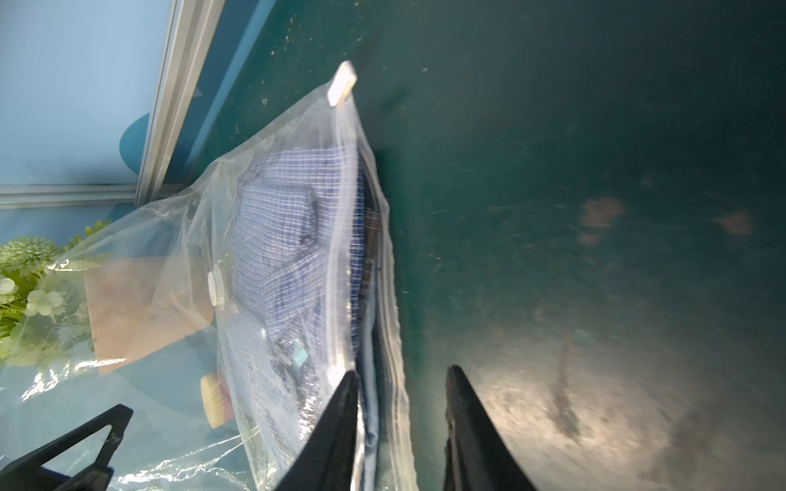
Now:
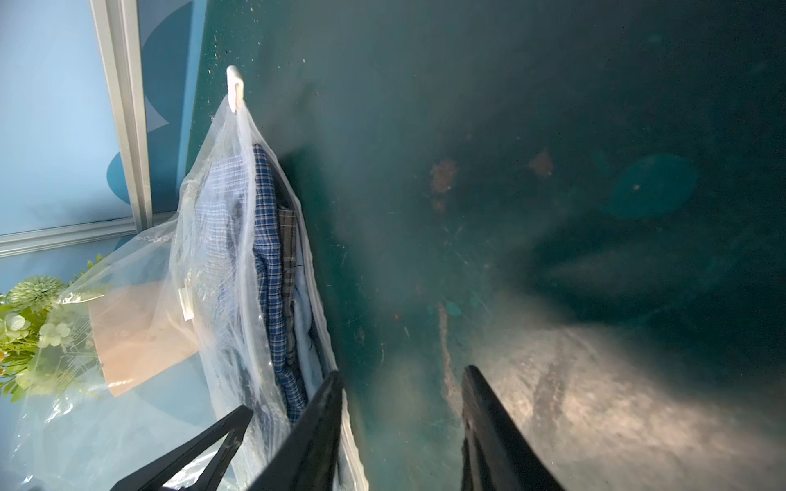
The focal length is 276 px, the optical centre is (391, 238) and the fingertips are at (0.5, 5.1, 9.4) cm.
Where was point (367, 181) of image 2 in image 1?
[489, 201]
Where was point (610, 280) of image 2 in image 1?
out of view
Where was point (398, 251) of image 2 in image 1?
[518, 273]
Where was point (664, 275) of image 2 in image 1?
out of view
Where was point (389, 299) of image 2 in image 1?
[494, 316]
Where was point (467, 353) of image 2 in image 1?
[592, 378]
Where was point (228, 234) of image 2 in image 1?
[303, 227]
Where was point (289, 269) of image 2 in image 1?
[368, 271]
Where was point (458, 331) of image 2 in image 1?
[585, 357]
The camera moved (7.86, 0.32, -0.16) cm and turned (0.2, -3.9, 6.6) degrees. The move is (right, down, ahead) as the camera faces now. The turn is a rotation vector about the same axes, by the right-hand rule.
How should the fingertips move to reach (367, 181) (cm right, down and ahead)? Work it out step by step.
Match in image 1: (489, 201)
Lens distortion: small
Without the rotation = (489, 201) rotated by (-0.2, 3.9, -6.6) degrees = (506, 189)
Shift in x = 506 - 367 = 139 px
Pixels from centre = 506 - 391 = 115 px
Depth = (focal length * move right - pixels from centre * move ahead) / shift = (276 * 7.86 - 115 * (-0.16)) / 139 = (2169.36 - (-18.4)) / 139 = 2187.76 / 139 = 15.7 cm
Right of the camera: about -1.3 cm
Down from the camera: about -3.0 cm
Offset = (right, down, depth) - fingertips = (-1.3, -3.0, 15.7) - (0.5, 5.1, 9.4) = (-1.8, -8.1, 6.3) cm
Would the fingertips close on that exact spot? no
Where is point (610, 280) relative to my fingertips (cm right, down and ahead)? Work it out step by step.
Match in image 1: out of view, so can't triangulate
Depth: about 8.5 cm
Right of the camera = (x - centre x) * depth / focal length = (610 - 391) * 8.5 / 276 = 6.7 cm
Down from the camera = (y - centre y) * depth / focal length = (280 - 238) * 8.5 / 276 = 1.3 cm
Offset = (right, down, depth) - fingertips = (6.7, 1.3, 8.5) - (0.5, 5.1, 9.4) = (6.2, -3.8, -0.9) cm
Would the fingertips close on that exact spot? no
